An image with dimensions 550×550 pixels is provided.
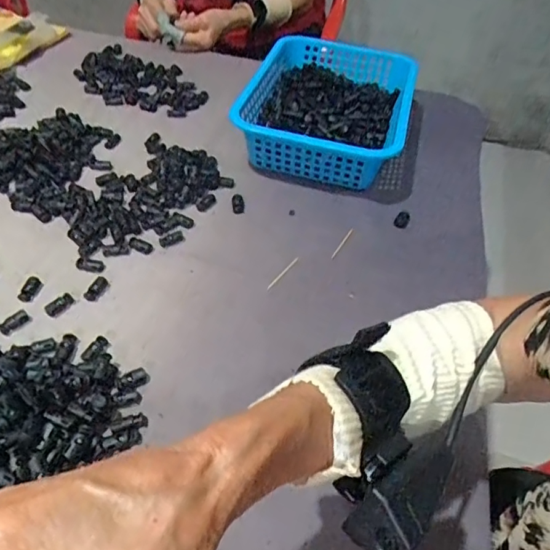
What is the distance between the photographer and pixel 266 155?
2.119 ft

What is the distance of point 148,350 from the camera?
46.4 centimetres

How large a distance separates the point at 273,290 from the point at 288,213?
0.408ft

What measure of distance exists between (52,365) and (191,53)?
65.5 centimetres

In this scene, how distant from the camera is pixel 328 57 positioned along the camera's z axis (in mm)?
786

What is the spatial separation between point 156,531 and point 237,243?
44.2 cm

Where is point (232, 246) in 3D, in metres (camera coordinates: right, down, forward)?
(-0.049, -0.033, 0.575)

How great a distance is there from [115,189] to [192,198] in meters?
0.095

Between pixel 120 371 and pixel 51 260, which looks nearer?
pixel 120 371

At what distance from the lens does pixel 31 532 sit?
0.143m

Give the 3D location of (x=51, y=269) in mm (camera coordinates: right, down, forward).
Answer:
(-238, -6, 524)

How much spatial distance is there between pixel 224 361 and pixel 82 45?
68.9 cm

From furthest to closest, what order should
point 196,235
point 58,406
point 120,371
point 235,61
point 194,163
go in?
point 235,61
point 194,163
point 196,235
point 120,371
point 58,406

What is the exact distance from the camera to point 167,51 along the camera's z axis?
0.889 m

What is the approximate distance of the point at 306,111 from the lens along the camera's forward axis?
668mm

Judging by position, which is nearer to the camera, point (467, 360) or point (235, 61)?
point (467, 360)

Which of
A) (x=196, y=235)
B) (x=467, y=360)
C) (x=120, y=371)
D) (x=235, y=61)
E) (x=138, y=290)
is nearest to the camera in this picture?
(x=467, y=360)

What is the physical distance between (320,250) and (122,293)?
0.228 meters

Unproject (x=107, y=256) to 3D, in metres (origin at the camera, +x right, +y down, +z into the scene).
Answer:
(-0.184, -0.020, 0.543)

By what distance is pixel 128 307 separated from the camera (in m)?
0.497

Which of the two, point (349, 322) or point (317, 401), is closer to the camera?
point (317, 401)

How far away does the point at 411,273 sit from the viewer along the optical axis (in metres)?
0.585

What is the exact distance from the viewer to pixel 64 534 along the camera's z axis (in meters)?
0.145
